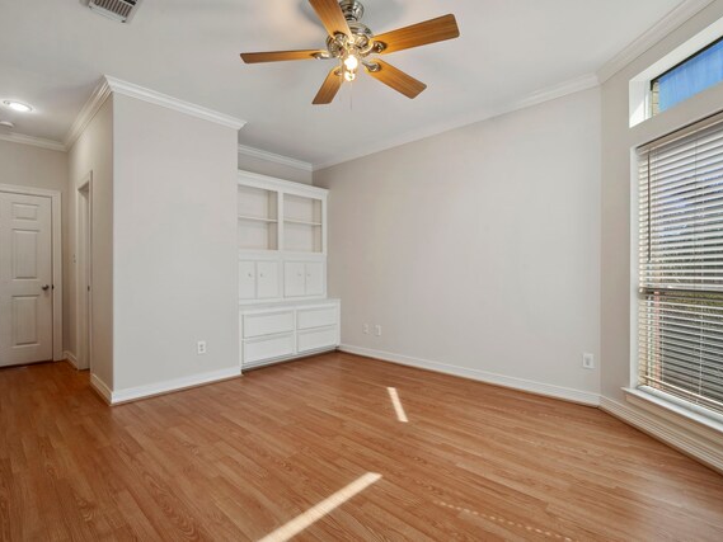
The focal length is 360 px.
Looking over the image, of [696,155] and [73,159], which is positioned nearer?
[696,155]

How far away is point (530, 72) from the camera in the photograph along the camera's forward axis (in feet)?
9.41

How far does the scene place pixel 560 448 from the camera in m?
2.24

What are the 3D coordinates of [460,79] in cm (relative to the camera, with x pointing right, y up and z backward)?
(83, 160, -298)

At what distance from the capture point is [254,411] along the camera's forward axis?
2842 millimetres

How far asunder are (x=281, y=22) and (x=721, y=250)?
2.97 metres

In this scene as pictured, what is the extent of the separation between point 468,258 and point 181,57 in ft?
9.89

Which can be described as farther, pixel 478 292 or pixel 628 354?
pixel 478 292

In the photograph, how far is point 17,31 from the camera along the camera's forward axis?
91.6 inches

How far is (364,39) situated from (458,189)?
6.56 ft

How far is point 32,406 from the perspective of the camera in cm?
295

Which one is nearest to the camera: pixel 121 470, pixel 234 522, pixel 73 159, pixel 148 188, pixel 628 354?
pixel 234 522

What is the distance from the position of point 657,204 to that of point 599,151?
0.67m

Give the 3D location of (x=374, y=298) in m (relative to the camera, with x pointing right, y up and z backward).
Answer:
(0.16, -0.36, -4.57)

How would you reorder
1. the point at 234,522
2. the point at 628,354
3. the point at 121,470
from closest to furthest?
the point at 234,522
the point at 121,470
the point at 628,354

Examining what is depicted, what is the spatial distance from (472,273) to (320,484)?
8.13 ft

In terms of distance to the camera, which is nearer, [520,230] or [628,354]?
[628,354]

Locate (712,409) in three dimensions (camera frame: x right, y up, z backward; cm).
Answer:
(206, -81, -210)

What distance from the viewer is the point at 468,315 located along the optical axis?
368 cm

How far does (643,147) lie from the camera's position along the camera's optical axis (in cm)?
251

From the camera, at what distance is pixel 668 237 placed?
2.37m

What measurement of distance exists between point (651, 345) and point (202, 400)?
351 cm

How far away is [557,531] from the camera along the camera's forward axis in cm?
153
